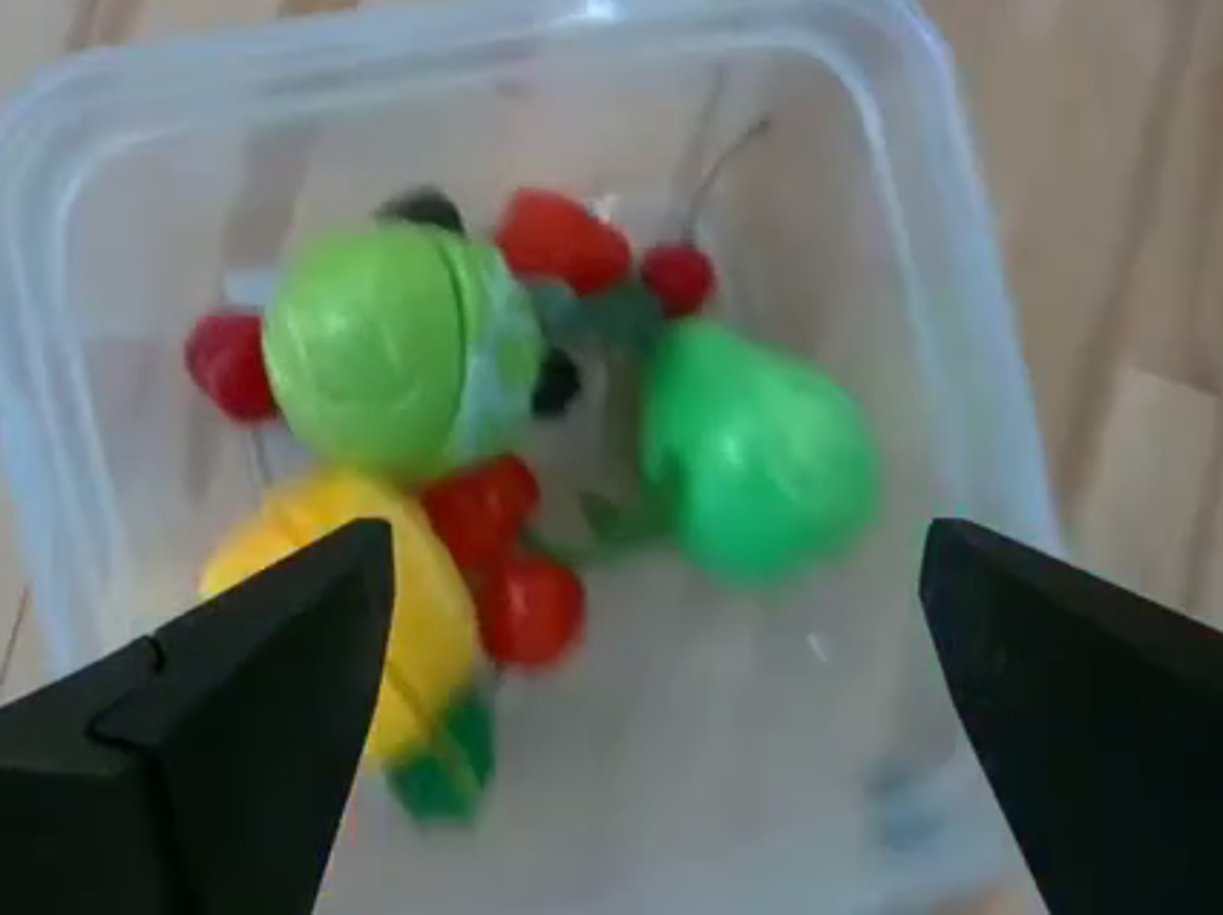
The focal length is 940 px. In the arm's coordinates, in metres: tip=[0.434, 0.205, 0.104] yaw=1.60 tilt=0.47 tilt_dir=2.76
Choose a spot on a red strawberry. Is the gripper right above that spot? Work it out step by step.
Red strawberry: pixel (559, 243)
Spot straight below the gripper: (548, 524)
Error right in the picture ≈ -0.001 m
Error up in the picture ≈ 0.059 m
Picture right, in the arm's axes = (cos(yaw), sin(yaw)) = (cos(1.60), sin(1.60)) = (-0.029, 1.000)
Picture up, in the arm's axes = (-sin(yaw), cos(yaw)) = (-1.000, -0.029)
Move = error right · picture right + error up · picture up = -0.001 · (-0.029, 1.000) + 0.059 · (-1.000, -0.029) = (-0.059, -0.003) m
New position = tip + move = (0.434, 0.205) + (-0.059, -0.003) = (0.375, 0.202) m
Length of the move = √((-0.059)² + (-0.003)²) = 0.059 m
Lined up (within 0.02 m)? 0.059 ≥ 0.02, so no
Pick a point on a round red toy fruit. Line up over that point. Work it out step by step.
Round red toy fruit: pixel (533, 597)
Spot straight below the gripper: (548, 524)
Error right in the picture ≈ -0.006 m
Error up in the picture ≈ -0.014 m
Picture right, in the arm's axes = (cos(yaw), sin(yaw)) = (cos(1.60), sin(1.60)) = (-0.029, 1.000)
Picture up, in the arm's axes = (-sin(yaw), cos(yaw)) = (-1.000, -0.029)
Move = error right · picture right + error up · picture up = -0.006 · (-0.029, 1.000) + (-0.014) · (-1.000, -0.029) = (0.014, -0.006) m
New position = tip + move = (0.434, 0.205) + (0.014, -0.006) = (0.448, 0.199) m
Length of the move = √(0.014² + (-0.006)²) = 0.015 m
Already lined up (within 0.02 m)? 0.015 < 0.02, so yes
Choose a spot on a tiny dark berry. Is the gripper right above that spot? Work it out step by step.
Tiny dark berry: pixel (559, 384)
Spot straight below the gripper: (548, 524)
Error right in the picture ≈ 0.000 m
Error up in the picture ≈ 0.031 m
Picture right, in the arm's axes = (cos(yaw), sin(yaw)) = (cos(1.60), sin(1.60)) = (-0.029, 1.000)
Picture up, in the arm's axes = (-sin(yaw), cos(yaw)) = (-1.000, -0.029)
Move = error right · picture right + error up · picture up = 0.000 · (-0.029, 1.000) + 0.031 · (-1.000, -0.029) = (-0.031, -0.001) m
New position = tip + move = (0.434, 0.205) + (-0.031, -0.001) = (0.403, 0.204) m
Length of the move = √((-0.031)² + (-0.001)²) = 0.031 m
Lined up (within 0.02 m)? 0.031 ≥ 0.02, so no
